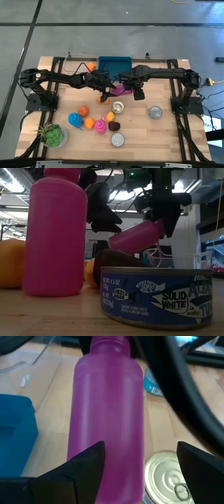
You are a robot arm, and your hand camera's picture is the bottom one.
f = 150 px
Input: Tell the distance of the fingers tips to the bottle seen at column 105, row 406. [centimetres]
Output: 4.3 cm
